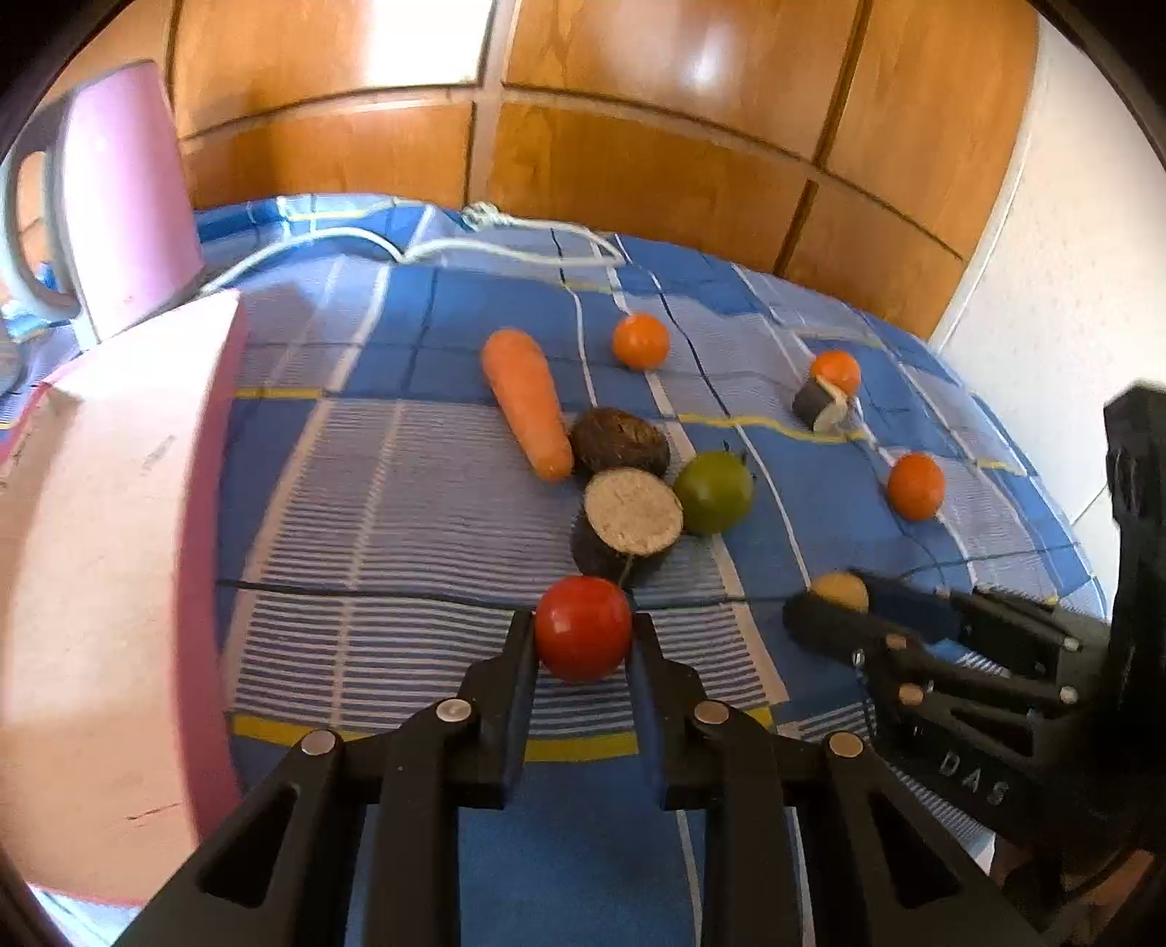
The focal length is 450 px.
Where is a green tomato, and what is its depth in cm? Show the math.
Position in the image: (714, 484)
Edges: (704, 453), (726, 528)
Size in pixels = √((726 − 704)² + (528 − 453)²) = 78 px
Real size ≈ 3.0 cm
Distance from the camera = focal length × real size ÷ size in pixels = 450 × 3.0 ÷ 78 = 17.3 cm
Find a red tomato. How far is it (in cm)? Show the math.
Position in the image: (581, 616)
Edges: (535, 629), (630, 629)
Size in pixels = 630 − 535 = 95 px
Real size ≈ 2.4 cm
Distance from the camera = focal length × real size ÷ size in pixels = 450 × 2.4 ÷ 95 = 11.4 cm
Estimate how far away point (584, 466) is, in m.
0.175
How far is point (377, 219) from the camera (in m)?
0.342
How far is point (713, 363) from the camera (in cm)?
27.5
